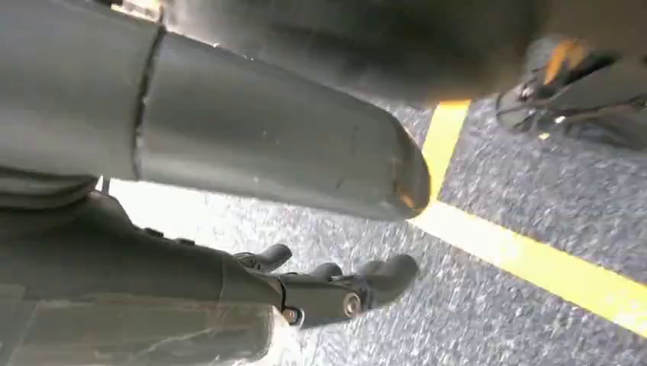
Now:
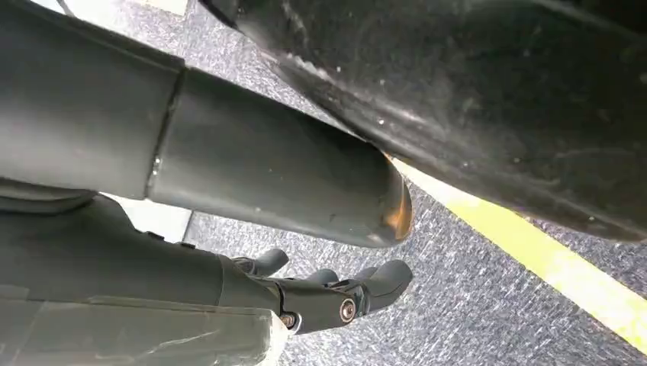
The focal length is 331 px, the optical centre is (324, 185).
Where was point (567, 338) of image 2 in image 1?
out of view
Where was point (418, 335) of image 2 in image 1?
out of view
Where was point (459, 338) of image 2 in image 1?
out of view
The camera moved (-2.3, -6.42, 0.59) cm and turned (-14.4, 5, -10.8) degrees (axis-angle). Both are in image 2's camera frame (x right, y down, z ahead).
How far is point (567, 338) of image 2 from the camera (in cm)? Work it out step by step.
Same point in image 1: out of view, so can't triangulate
Depth by eye ≈ 46.0 cm
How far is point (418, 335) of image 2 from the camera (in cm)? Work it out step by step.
Same point in image 1: out of view, so can't triangulate
Depth by eye ≈ 60.5 cm
